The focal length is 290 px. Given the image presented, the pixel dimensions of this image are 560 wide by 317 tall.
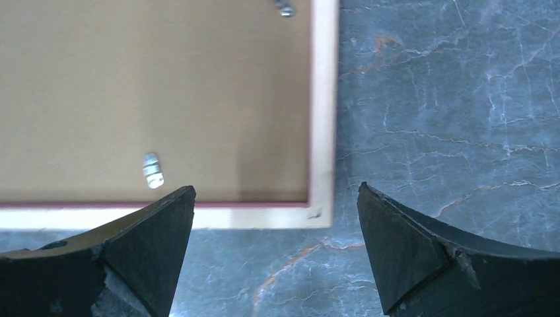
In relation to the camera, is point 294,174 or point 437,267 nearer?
point 437,267

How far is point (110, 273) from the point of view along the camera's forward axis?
0.244 feet

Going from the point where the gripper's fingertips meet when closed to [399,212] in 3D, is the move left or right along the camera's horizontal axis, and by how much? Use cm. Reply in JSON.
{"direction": "right", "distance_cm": 4.5}

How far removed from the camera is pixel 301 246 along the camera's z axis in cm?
22.0

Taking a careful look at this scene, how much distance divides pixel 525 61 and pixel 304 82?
0.157 m

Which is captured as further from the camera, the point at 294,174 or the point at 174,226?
the point at 294,174

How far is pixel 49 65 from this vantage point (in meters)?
0.196

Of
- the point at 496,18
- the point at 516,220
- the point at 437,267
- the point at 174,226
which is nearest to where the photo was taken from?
the point at 437,267

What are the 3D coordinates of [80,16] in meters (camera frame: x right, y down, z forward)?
(-0.134, -0.097, 0.191)

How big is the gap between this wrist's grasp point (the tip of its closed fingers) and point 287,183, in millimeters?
63

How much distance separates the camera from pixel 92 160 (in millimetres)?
207

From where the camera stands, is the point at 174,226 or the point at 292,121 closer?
the point at 174,226

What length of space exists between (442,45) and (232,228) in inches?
7.63

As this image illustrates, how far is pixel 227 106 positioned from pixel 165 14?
0.241ft

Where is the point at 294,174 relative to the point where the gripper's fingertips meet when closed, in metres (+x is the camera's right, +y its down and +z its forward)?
(0.013, -0.006, 0.061)

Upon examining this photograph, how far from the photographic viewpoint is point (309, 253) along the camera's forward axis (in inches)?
8.70

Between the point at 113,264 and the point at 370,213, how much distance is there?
3.96 inches

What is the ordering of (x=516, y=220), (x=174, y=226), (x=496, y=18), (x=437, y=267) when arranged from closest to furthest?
1. (x=437, y=267)
2. (x=174, y=226)
3. (x=496, y=18)
4. (x=516, y=220)

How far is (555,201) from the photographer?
0.217 meters

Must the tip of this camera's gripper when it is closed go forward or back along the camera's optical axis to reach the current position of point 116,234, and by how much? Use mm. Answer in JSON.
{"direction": "back", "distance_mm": 67}

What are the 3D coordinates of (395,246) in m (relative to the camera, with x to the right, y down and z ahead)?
(0.042, 0.031, 0.101)

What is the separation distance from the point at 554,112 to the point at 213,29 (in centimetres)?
25.1

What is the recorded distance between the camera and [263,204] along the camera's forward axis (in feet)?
0.688

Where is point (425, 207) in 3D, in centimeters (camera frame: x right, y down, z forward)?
(11.2, 3.6, 21.6)

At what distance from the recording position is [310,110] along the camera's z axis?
0.668ft

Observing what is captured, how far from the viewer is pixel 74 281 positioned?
0.202 ft

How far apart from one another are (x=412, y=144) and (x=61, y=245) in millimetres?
208
